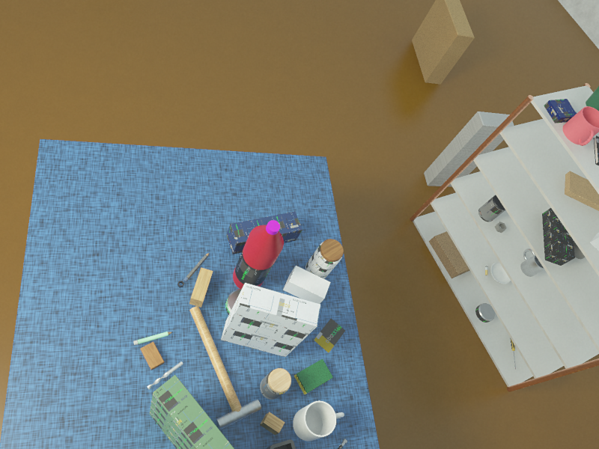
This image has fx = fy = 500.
* **the block @ <272, 423> z distance from camera (m):** 1.2
* **estimated depth of the hammer @ <223, 376> (m):** 1.2
* **more distant of the surface at <503, 165> / the box @ <269, 320>:** surface at <503, 165>
